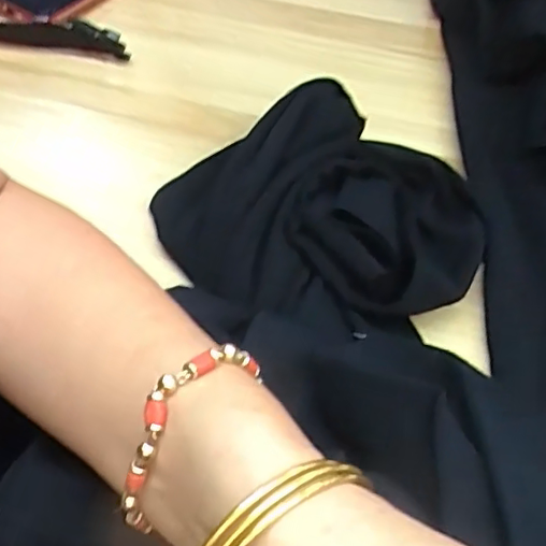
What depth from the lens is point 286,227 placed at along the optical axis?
0.33m

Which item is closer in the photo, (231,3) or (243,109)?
(243,109)

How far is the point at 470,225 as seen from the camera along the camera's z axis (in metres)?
0.36

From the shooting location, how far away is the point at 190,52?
49.3 centimetres

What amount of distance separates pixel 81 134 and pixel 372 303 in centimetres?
24.1

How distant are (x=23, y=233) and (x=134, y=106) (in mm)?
208

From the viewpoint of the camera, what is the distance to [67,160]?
1.389 ft

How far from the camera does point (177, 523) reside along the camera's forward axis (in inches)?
7.43

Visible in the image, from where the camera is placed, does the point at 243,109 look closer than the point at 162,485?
No

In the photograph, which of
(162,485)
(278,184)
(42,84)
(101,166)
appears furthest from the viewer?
(42,84)

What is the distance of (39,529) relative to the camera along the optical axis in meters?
0.25

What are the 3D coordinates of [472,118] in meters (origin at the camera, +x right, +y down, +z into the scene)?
(0.133, -0.103, 0.433)

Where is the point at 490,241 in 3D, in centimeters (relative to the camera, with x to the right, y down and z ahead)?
(12.0, -1.7, 35.7)

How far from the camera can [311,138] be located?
1.165 feet

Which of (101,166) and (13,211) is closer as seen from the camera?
(13,211)

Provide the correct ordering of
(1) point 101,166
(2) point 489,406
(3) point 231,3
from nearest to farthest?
1. (2) point 489,406
2. (1) point 101,166
3. (3) point 231,3

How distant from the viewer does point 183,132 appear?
17.20 inches

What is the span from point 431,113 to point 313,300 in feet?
0.66

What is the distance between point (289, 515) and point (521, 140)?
1.062ft

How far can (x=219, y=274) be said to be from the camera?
34.3cm

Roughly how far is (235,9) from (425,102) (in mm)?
170

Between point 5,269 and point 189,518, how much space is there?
0.13 m

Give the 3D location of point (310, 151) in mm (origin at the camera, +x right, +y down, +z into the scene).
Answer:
(20, -66, 352)
